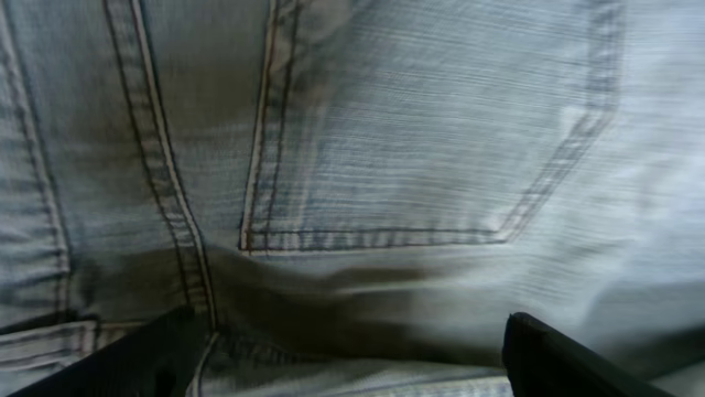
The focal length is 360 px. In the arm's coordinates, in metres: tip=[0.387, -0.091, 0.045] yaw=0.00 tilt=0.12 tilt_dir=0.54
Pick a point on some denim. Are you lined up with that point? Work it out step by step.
Denim: pixel (366, 174)
Where the gripper would land: (338, 235)
Gap right in the image: about 0.011 m
Gap up in the image: about 0.025 m
Image right, in the arm's axes = (cos(yaw), sin(yaw)) = (cos(0.00), sin(0.00)) = (1.000, 0.000)
Image up, in the arm's axes = (-sin(yaw), cos(yaw)) = (0.000, 1.000)
Move = gap right * image right + gap up * image up = 0.011 * (1.000, 0.000) + 0.025 * (0.000, 1.000) = (0.011, 0.025) m
Goal = tip + move = (0.387, -0.091) + (0.011, 0.025) = (0.398, -0.066) m
Distance to move = sqrt(0.011^2 + 0.025^2) = 0.027 m
Lined up (within 0.02 m)? 0.027 >= 0.02, so no
